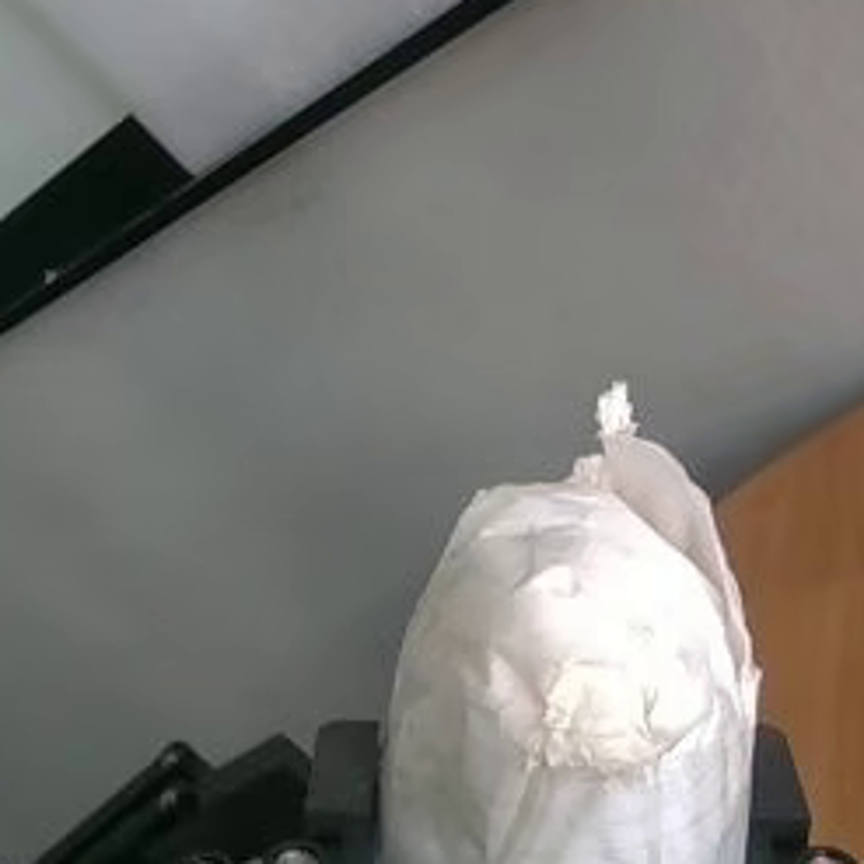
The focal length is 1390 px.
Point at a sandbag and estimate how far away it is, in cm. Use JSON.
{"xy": [575, 739], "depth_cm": 13.7}
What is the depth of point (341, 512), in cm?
94.0
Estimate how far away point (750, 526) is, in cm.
61.5
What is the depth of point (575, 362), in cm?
72.7
